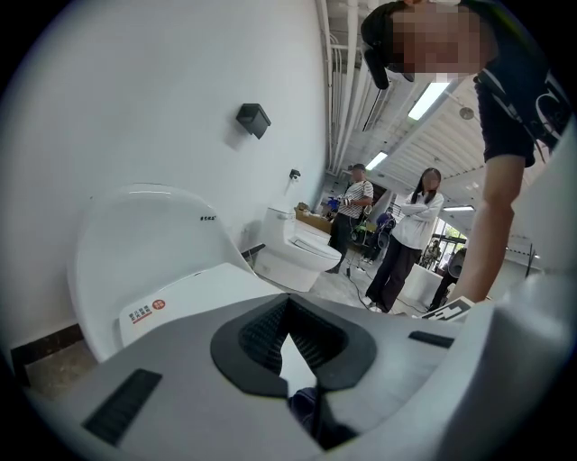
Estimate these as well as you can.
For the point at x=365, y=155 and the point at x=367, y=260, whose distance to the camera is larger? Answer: point at x=365, y=155
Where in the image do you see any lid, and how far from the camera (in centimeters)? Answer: x=198, y=298, 21cm
